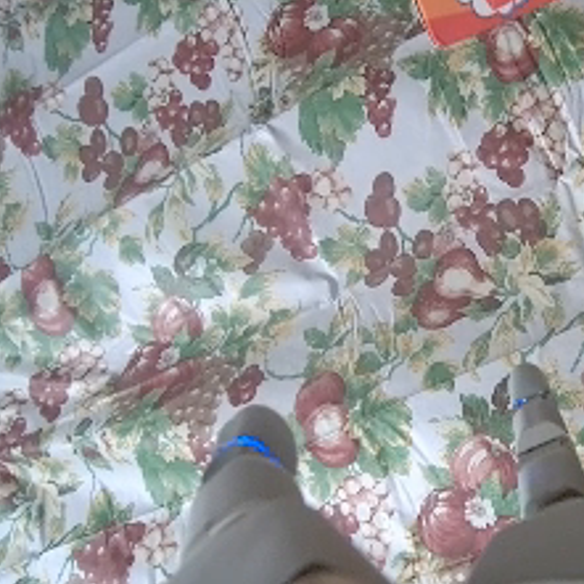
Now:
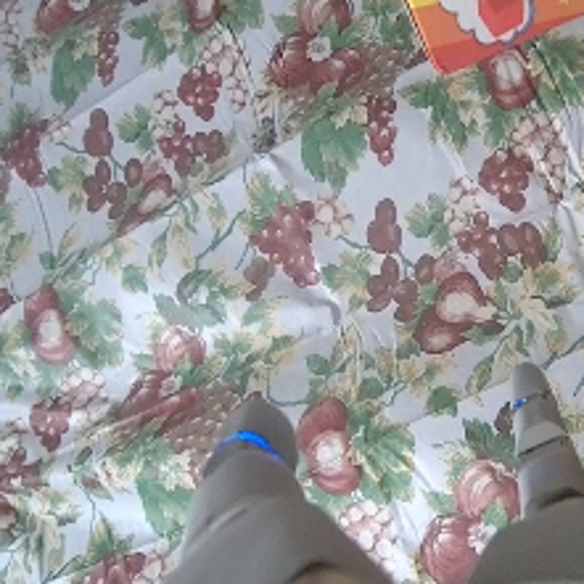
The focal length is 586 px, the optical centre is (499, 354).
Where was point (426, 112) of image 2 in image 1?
[425, 84]
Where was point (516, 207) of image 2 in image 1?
[515, 182]
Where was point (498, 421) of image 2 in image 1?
[494, 396]
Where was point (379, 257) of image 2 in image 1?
[377, 231]
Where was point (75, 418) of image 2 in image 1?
[74, 389]
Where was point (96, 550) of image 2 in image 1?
[97, 519]
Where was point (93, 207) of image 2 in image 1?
[89, 177]
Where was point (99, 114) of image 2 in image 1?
[93, 82]
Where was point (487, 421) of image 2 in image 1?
[484, 396]
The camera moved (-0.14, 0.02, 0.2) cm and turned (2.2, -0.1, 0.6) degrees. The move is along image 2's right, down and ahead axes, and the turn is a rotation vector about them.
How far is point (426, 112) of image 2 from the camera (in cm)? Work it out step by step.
In image 1: (425, 84)
Lens distortion: small, but non-square pixels can throw off triangulation
Depth by eye ≈ 61.7 cm
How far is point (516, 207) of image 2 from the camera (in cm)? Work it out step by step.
In image 1: (515, 182)
Lens distortion: small, but non-square pixels can throw off triangulation
Depth by eye ≈ 59.8 cm
